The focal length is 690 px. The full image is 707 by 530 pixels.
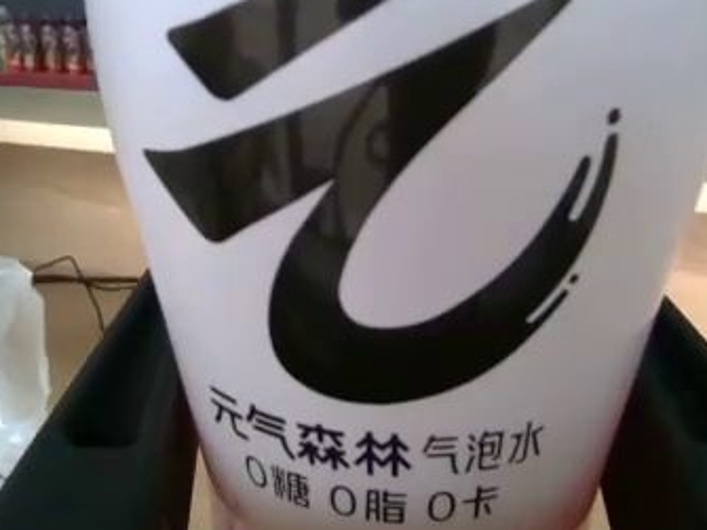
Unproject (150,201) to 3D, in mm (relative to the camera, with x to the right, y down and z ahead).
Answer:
(-20, -6, 68)

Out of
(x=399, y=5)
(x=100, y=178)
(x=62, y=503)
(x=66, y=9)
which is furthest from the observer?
(x=66, y=9)

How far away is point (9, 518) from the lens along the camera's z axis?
69 mm

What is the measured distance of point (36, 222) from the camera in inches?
26.42

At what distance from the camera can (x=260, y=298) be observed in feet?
0.218

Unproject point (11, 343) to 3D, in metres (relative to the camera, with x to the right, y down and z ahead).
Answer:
(-0.186, 0.042, 0.372)

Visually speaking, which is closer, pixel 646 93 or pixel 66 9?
pixel 646 93

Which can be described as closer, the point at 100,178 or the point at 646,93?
the point at 646,93

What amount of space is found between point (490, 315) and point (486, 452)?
1.8 cm

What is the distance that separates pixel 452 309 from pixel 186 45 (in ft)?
0.107

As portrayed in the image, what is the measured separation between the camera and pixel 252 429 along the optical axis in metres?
0.078

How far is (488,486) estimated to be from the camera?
0.254 ft

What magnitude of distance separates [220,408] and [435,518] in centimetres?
2.7

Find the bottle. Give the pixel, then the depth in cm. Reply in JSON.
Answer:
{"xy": [402, 201], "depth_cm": 5.9}

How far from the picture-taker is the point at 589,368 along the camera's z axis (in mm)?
74

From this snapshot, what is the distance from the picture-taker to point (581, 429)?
0.079 meters

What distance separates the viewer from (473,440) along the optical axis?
73mm
